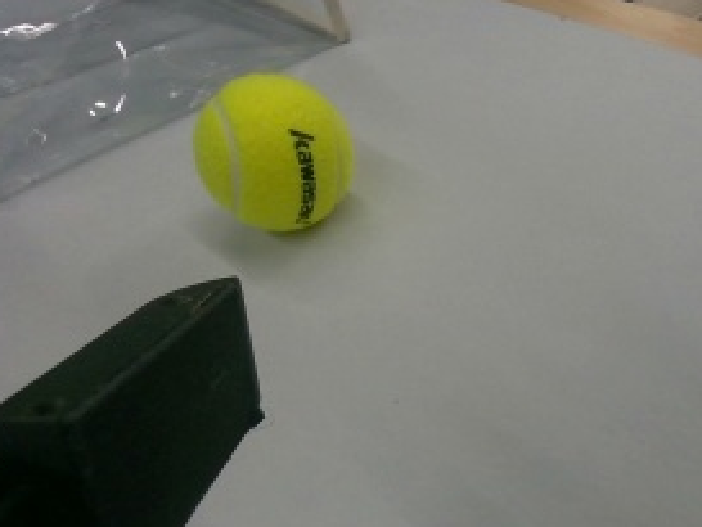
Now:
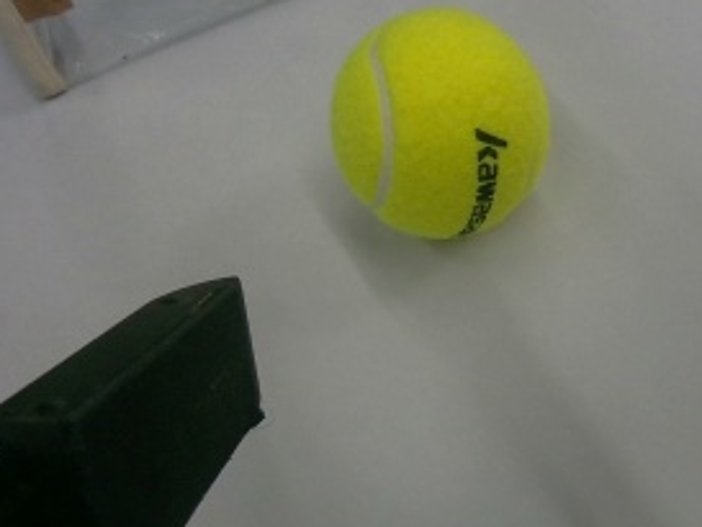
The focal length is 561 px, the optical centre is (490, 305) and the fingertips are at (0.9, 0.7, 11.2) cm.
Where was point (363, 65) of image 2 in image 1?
[210, 110]
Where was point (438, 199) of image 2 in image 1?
[274, 180]
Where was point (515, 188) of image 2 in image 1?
[330, 171]
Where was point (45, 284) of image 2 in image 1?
out of view
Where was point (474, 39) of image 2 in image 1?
[280, 81]
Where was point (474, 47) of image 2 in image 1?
[280, 84]
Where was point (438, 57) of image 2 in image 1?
[257, 92]
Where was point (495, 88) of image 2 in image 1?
[298, 104]
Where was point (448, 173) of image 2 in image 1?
[276, 160]
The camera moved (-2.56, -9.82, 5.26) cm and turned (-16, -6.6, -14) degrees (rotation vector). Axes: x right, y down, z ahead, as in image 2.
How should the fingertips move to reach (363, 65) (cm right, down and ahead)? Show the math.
In image 1: (210, 110)
Lens distortion: small
Corrected for the turn = (210, 110) rotated by (16, 6.6, 14) degrees = (328, -140)
Disparity in y = -140 - 65 = -205 px
Pixels from centre = -140 - 305 = -445 px
Depth = (focal length * move down - pixels from centre * move ahead) / disparity = (561 * (-9.82) - (-445) * 5.26) / (-205) = (-5509.02 - (-2340.7)) / (-205) = -3168.32 / (-205) = 15.5 cm
Right of the camera = (x - centre x) * depth / focal length = (363 - 490) * 15.5 / 561 = -3.5 cm
Down from the camera = (y - centre y) * depth / focal length = (65 - 305) * 15.5 / 561 = -6.6 cm
From the fingertips = (right, down, depth) - fingertips = (-3.5, -6.6, 15.5) - (0.9, 0.7, 11.2) = (-4.4, -7.3, 4.3) cm
Would closing now pinch that exact spot? no
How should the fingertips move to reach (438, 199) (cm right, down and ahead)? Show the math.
In image 1: (274, 180)
Lens distortion: small
Corrected for the turn = (274, 180) rotated by (16, 6.6, 14) degrees = (383, -38)
Disparity in y = -38 - 199 = -237 px
Pixels from centre = -38 - 305 = -343 px
Depth = (focal length * move down - pixels from centre * move ahead) / disparity = (561 * (-9.82) - (-343) * 5.26) / (-237) = (-5509.02 - (-1804.18)) / (-237) = -3704.84 / (-237) = 15.6 cm
Right of the camera = (x - centre x) * depth / focal length = (438 - 490) * 15.6 / 561 = -1.4 cm
Down from the camera = (y - centre y) * depth / focal length = (199 - 305) * 15.6 / 561 = -2.9 cm
From the fingertips = (right, down, depth) - fingertips = (-1.4, -2.9, 15.6) - (0.9, 0.7, 11.2) = (-2.3, -3.6, 4.4) cm
Would closing now pinch that exact spot? no
